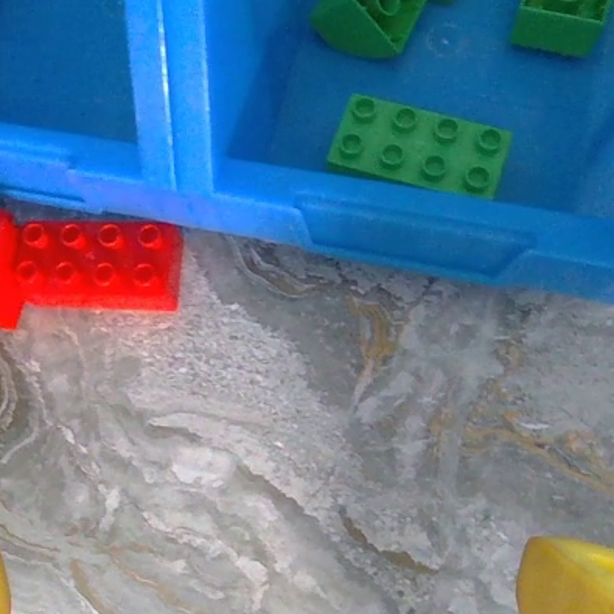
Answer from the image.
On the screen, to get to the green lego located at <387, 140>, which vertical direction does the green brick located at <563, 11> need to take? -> Down
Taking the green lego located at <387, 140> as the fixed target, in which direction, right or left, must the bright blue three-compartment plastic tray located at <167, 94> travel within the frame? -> Right
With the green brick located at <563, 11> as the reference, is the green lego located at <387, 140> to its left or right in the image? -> Left
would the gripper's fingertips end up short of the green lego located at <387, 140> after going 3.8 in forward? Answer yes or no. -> Yes
